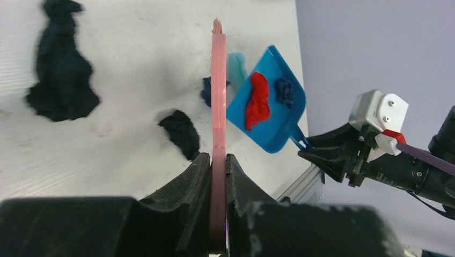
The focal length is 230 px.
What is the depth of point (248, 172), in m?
0.486
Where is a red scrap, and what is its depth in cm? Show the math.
Position in the image: (258, 108)
Opposite edges: (257, 124), (260, 73)
Apparent span = √((260 - 257)² + (124 - 73)²) = 51 px
True span ≈ 6.8 cm
Depth = focal length × true span / apparent span = 230 × 6.8 / 51 = 30.7 cm
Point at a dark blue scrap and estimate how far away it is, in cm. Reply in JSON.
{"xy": [283, 85], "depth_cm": 33.9}
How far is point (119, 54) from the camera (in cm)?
28.6
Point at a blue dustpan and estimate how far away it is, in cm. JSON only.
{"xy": [270, 134], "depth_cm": 35.5}
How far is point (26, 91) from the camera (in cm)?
22.6
